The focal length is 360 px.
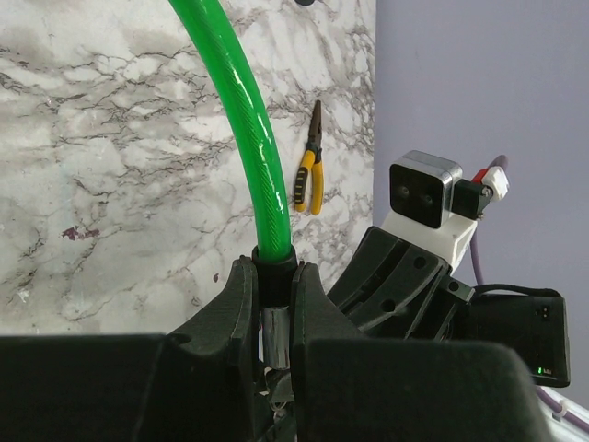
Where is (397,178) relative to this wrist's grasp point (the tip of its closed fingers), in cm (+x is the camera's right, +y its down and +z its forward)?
(7.5, -5.1, 9.7)

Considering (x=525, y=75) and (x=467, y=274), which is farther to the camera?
(x=467, y=274)

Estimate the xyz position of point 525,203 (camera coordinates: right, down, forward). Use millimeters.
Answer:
(395, -39, 621)

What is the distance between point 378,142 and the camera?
2.424 feet

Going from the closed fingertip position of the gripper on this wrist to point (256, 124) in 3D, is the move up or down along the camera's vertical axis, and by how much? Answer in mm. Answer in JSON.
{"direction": "up", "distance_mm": 51}

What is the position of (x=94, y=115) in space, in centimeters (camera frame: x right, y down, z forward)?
(-14.5, -7.8, 25.5)

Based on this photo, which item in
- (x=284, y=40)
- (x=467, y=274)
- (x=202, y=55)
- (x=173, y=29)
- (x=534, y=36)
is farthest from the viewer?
(x=467, y=274)

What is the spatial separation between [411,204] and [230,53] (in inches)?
6.83

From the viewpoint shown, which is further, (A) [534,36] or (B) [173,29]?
(A) [534,36]

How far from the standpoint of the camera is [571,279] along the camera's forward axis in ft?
1.979

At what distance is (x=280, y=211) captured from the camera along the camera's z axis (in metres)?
0.128

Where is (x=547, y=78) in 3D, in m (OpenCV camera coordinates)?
(0.406, -0.239, 0.580)

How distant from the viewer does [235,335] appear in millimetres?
75

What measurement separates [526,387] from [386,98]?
0.752m

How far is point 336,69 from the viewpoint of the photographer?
0.564 metres

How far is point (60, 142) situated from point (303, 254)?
34.2 centimetres

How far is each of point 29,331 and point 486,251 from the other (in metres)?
0.680

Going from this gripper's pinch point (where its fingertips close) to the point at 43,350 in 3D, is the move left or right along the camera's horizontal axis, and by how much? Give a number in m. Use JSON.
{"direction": "left", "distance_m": 0.017}

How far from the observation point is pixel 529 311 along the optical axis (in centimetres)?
24.3

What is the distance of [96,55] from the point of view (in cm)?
25.2

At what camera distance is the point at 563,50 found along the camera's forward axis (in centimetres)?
56.4

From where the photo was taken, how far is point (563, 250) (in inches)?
23.69

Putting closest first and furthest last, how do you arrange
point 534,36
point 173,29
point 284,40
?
point 173,29 → point 284,40 → point 534,36

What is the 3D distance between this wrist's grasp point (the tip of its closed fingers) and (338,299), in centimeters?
8.1

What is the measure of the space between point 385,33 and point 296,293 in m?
0.736

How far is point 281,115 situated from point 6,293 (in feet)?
1.081

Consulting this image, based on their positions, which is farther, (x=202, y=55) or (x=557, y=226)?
(x=557, y=226)
